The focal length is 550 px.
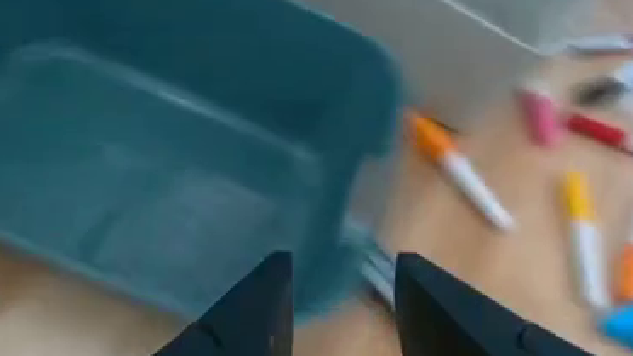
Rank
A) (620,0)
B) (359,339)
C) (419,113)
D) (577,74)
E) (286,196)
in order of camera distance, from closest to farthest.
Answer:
(359,339) → (286,196) → (419,113) → (577,74) → (620,0)

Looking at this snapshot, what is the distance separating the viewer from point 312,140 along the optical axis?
0.999 ft

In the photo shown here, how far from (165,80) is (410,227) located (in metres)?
0.16

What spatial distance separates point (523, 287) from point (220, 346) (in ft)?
0.89

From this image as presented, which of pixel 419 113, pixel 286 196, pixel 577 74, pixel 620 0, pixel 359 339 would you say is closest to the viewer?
pixel 359 339

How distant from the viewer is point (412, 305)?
0.10 meters

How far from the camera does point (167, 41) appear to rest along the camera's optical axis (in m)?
0.28

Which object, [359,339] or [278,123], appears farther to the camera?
[278,123]

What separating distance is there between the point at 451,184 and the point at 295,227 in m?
0.10

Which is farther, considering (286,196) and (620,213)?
(620,213)

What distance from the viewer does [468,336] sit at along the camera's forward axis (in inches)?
2.86

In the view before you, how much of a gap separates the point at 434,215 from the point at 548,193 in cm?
8.6

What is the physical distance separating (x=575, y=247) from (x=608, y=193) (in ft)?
0.19

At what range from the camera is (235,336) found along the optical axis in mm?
70

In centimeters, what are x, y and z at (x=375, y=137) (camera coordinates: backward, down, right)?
(-25.1, -1.8, 2.6)

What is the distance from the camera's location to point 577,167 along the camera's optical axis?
36.7cm

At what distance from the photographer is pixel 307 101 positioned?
293mm

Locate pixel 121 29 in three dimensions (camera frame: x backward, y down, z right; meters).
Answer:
(-0.283, -0.077, -0.101)

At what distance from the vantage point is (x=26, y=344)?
0.22 meters

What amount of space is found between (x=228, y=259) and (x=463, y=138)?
173mm

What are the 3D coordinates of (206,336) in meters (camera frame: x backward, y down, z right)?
(-0.070, 0.020, -0.014)

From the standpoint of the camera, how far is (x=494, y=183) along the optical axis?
339 mm

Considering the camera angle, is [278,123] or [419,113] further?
[419,113]
